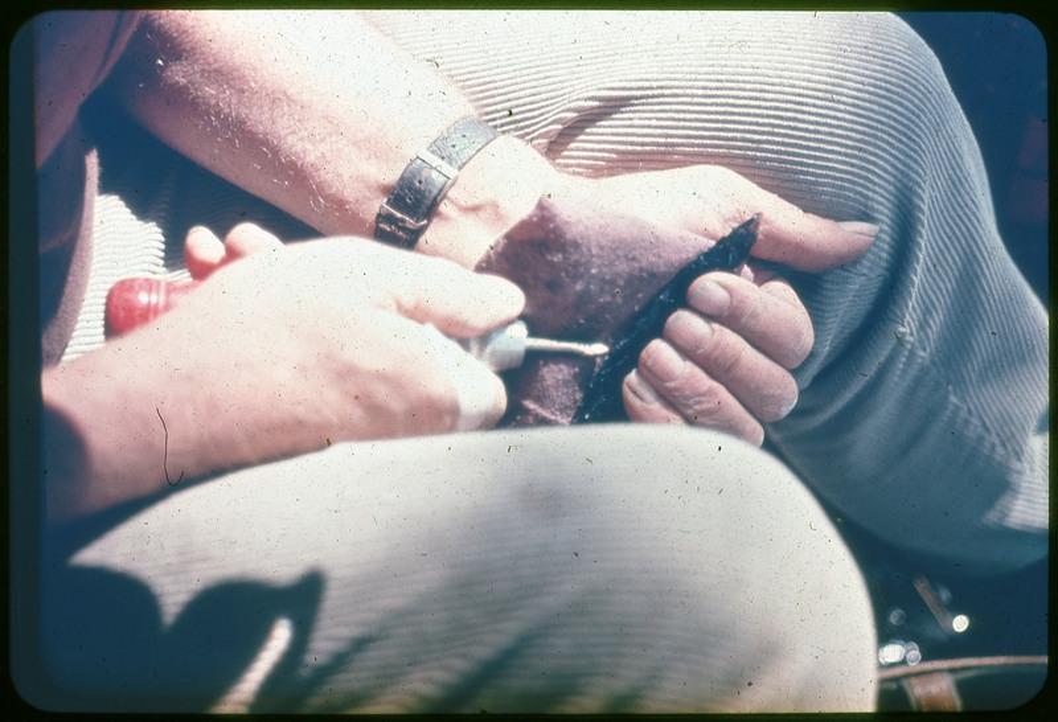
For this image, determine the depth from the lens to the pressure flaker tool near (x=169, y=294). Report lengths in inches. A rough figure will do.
10 inches
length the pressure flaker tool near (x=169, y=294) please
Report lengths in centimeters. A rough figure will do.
18 centimeters
